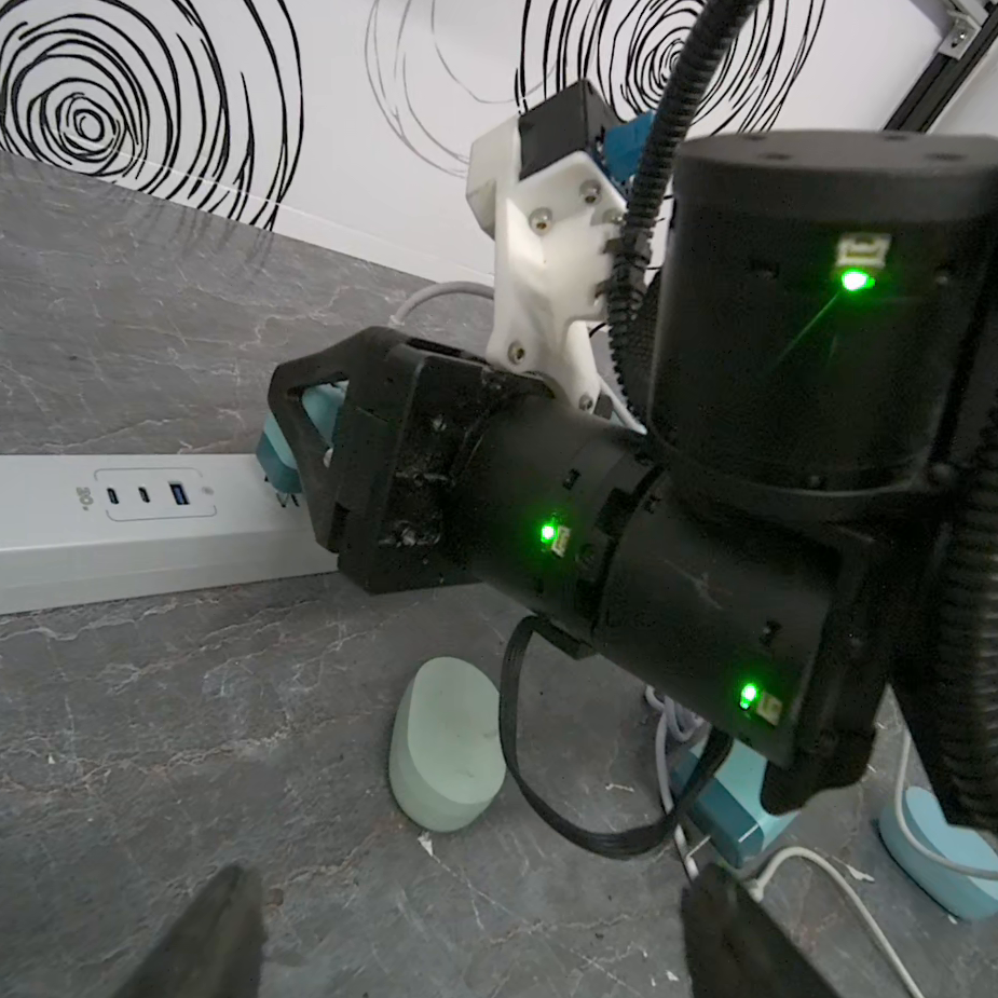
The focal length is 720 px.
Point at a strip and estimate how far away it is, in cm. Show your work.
Location: (109, 534)
Edges: (129, 454), (147, 595)
Span in pixels = sqrt((147 - 129)**2 + (595 - 454)**2) = 142 px
True span ~ 5.1 cm
Depth = focal length * true span / span in pixels = 720 * 5.1 / 142 = 25.9 cm
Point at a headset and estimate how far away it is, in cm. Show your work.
Location: (449, 755)
Edges: (390, 751), (498, 738)
Span in pixels = sqrt((498 - 390)**2 + (751 - 738)**2) = 109 px
True span ~ 4.0 cm
Depth = focal length * true span / span in pixels = 720 * 4.0 / 109 = 26.4 cm
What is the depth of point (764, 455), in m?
0.13
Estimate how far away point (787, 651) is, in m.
0.14
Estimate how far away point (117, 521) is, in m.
0.26
